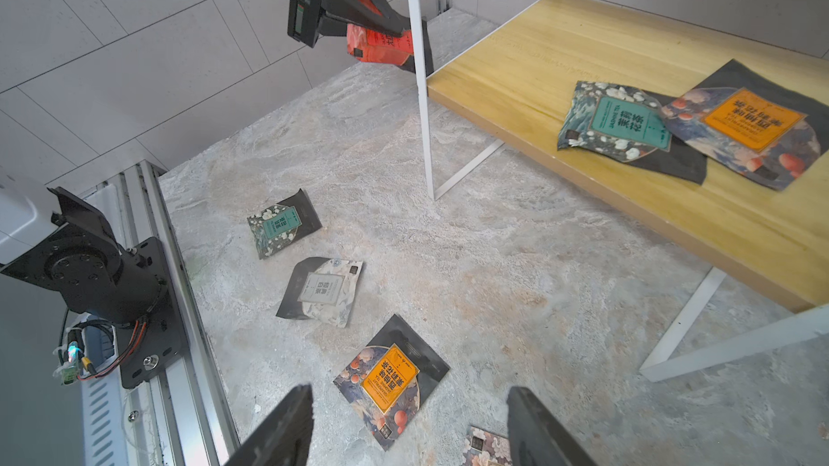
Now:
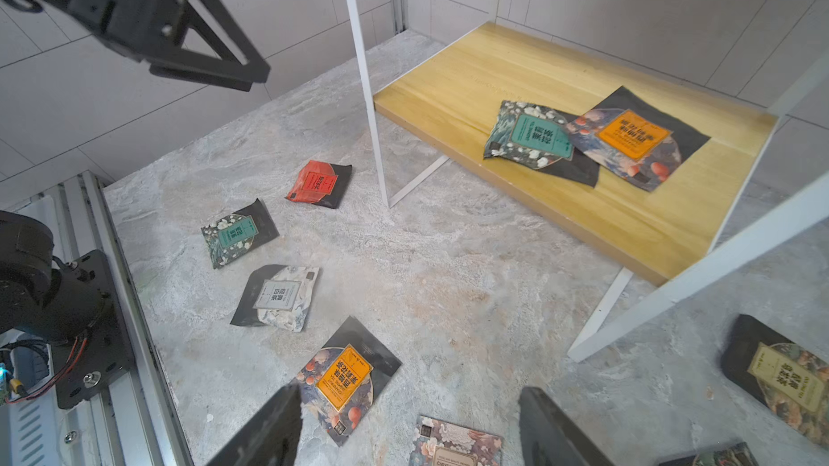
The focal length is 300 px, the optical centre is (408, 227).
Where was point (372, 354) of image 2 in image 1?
[418, 356]
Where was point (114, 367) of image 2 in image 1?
[170, 351]
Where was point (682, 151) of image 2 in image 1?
[821, 139]
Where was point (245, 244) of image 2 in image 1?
[289, 235]
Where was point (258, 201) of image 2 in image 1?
[301, 192]
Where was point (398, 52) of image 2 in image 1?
[442, 33]
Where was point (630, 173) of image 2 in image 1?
[750, 167]
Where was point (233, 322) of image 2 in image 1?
[278, 313]
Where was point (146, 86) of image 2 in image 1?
[196, 76]
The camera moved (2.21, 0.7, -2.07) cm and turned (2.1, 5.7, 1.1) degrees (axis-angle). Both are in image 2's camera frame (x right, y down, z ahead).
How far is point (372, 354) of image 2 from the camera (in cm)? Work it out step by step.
Same point in image 1: (418, 356)
Lens distortion: small, but non-square pixels can throw off triangulation
Estimated depth ~ 32.8 cm
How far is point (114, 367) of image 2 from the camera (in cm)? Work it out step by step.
Same point in image 1: (170, 351)
Lens distortion: small, but non-square pixels can throw off triangulation
Estimated depth ~ 34.0 cm
